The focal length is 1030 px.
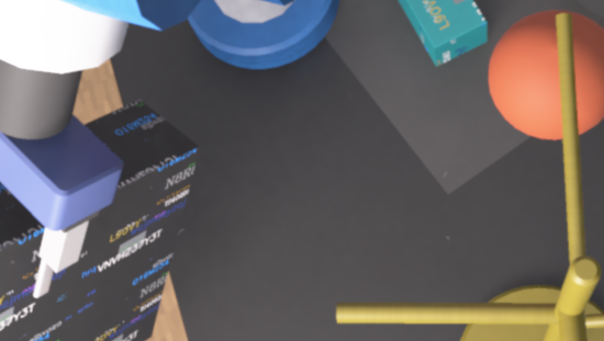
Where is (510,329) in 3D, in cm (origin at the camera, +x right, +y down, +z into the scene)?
(14.9, 11.4, 74.0)

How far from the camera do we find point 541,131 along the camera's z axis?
0.519m

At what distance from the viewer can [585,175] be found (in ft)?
2.559

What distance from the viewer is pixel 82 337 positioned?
0.658 metres

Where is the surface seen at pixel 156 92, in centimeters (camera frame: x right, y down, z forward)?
(-12.2, -6.5, 86.1)

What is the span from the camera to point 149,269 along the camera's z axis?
2.216 feet

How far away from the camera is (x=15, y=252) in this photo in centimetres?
53.9

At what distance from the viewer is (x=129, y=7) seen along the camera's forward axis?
38.1 cm

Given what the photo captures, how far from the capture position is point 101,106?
174.6cm

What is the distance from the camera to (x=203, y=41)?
842 millimetres

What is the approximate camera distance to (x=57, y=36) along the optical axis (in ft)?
1.375
